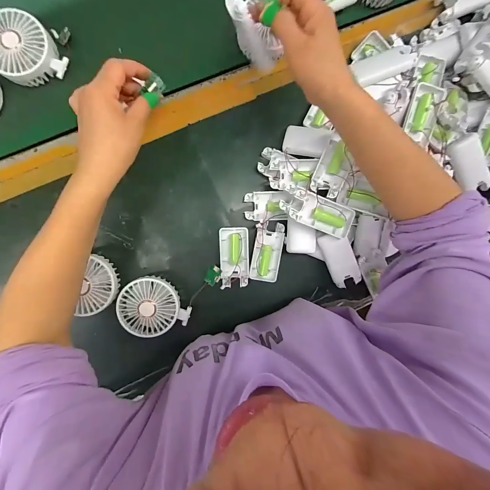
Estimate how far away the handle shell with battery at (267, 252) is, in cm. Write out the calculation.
Edges: (277, 222), (266, 282)
Actual span: about 9.8 cm
Span in the image = sqrt((277 - 266)^2 + (282 - 222)^2) = 61 px
Focal length: about 270 px
Distance from the camera = focal length * actual span / span in the image = 270 * 9.8 / 61 = 43.4 cm
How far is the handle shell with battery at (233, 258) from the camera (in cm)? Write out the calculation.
Edges: (228, 227), (230, 287)
Actual span: about 9.7 cm
Span in the image = sqrt((230 - 228)^2 + (287 - 227)^2) = 60 px
Distance from the camera = focal length * actual span / span in the image = 270 * 9.7 / 60 = 43.6 cm
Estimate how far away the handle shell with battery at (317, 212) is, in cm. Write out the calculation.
Edges: (280, 200), (350, 229)
Actual span: about 11.2 cm
Span in the image = sqrt((350 - 280)^2 + (229 - 200)^2) = 76 px
Distance from the camera = focal length * actual span / span in the image = 270 * 11.2 / 76 = 39.8 cm
